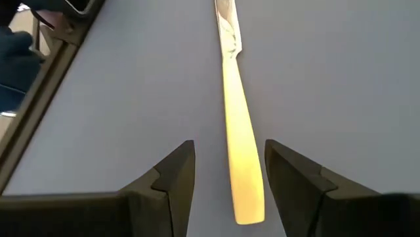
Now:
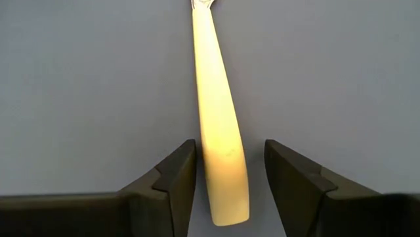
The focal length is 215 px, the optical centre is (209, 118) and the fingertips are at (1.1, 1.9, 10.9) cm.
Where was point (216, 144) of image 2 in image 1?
[237, 151]
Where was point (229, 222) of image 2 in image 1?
[249, 221]
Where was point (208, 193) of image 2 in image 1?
[232, 194]
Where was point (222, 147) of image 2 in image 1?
[242, 154]
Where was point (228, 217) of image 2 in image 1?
[248, 216]
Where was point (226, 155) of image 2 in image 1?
[244, 160]
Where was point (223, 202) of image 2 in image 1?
[242, 202]
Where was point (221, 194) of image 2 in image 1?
[240, 195]
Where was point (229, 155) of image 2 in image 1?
[246, 160]
